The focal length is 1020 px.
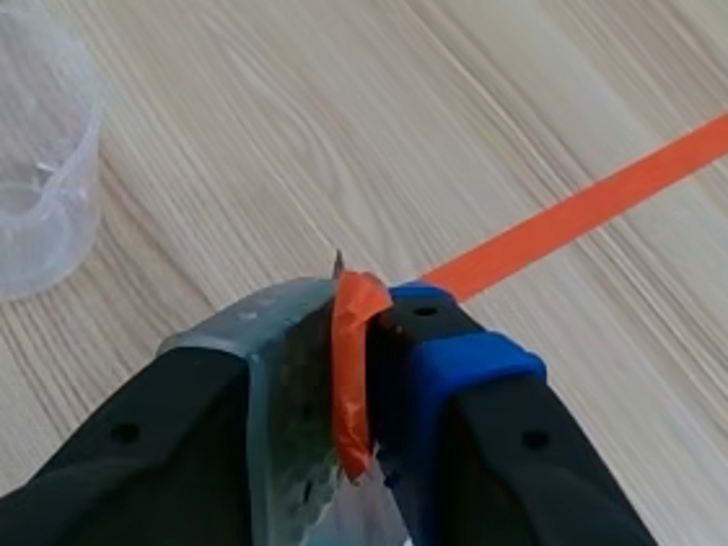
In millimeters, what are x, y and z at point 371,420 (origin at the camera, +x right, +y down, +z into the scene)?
(1, 18, 122)

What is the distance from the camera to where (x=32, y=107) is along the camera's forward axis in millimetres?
420

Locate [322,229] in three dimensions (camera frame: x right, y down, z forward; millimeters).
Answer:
(-18, -20, 463)

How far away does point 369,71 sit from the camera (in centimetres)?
51.0

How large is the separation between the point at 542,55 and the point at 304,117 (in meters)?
0.136

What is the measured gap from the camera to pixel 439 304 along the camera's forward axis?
4.67 inches

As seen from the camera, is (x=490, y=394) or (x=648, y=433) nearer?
(x=490, y=394)

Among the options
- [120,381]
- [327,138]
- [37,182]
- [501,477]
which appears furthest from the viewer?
[327,138]

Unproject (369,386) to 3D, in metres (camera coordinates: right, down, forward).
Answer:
(0.001, 0.014, 0.121)

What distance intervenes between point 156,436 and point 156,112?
0.408 metres

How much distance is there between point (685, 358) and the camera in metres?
0.457

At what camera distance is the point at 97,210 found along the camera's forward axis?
0.428 m

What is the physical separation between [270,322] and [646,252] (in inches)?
15.70

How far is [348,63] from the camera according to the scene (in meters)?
0.512

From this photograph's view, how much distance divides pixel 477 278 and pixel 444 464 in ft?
1.194

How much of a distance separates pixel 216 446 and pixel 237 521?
0.039 feet

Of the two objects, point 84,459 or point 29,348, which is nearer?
point 84,459

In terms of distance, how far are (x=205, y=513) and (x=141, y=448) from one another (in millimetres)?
12

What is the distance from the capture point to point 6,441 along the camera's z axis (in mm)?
397

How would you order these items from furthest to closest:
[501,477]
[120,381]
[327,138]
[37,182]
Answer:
[327,138]
[37,182]
[120,381]
[501,477]

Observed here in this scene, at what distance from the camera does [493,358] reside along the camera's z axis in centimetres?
10.1

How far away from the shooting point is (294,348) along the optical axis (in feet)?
0.371

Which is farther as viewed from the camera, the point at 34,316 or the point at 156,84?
the point at 156,84
